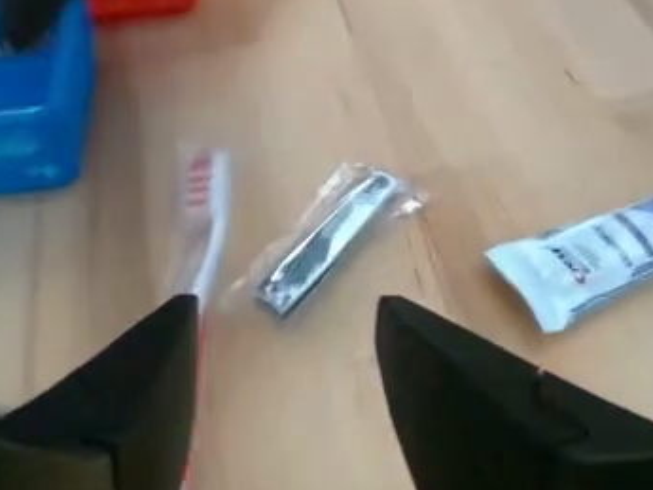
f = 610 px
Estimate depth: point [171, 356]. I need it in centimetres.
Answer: 8.0 centimetres
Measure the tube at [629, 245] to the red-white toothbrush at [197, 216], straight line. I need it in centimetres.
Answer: 16.0 centimetres
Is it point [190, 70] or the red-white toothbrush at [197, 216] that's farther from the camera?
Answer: point [190, 70]
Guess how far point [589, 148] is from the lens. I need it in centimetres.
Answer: 26.8 centimetres
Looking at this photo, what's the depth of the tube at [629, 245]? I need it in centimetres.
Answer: 22.4 centimetres
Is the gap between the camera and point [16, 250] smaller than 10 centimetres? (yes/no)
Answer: no
